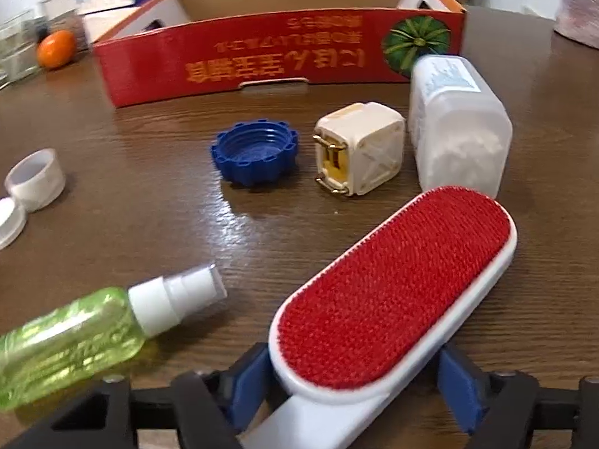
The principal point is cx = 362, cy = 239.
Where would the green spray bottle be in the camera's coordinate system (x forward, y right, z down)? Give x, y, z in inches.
(5.7, -4.8, 1.5)
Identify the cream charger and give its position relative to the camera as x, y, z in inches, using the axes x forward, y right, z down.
(8.6, 0.1, -2.1)
